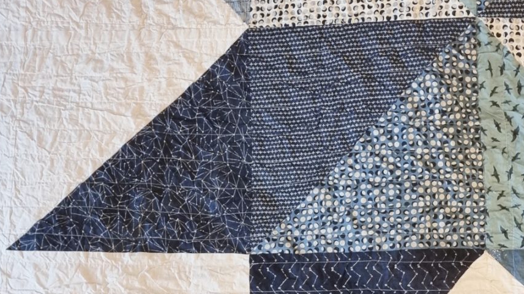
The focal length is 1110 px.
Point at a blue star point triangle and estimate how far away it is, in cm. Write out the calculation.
Location: (166, 178)
Endpoints: (14, 250), (248, 115)
Apparent span = √((248 - 14)² + (250 - 115)²) = 270 px
Real span ≈ 43.1 cm
Distance = focal length × real span / apparent span = 1110 × 43.1 / 270 = 177.2 cm
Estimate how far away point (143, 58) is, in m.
1.785
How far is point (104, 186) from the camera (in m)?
1.767
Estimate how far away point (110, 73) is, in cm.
178.3
